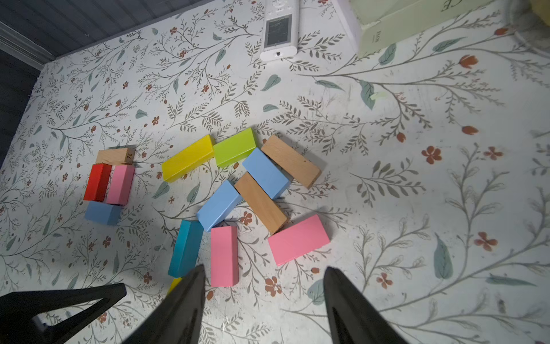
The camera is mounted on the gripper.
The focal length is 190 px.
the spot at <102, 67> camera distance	459 mm
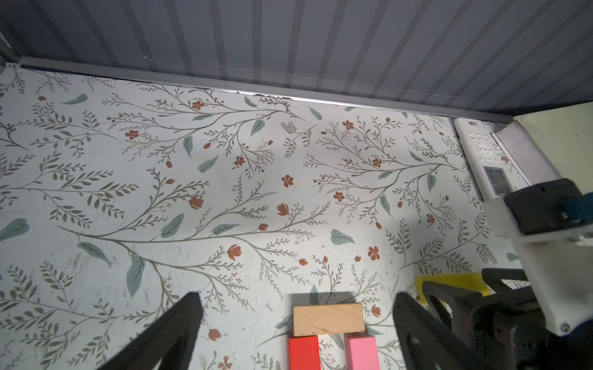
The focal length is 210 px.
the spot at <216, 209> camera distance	255 mm
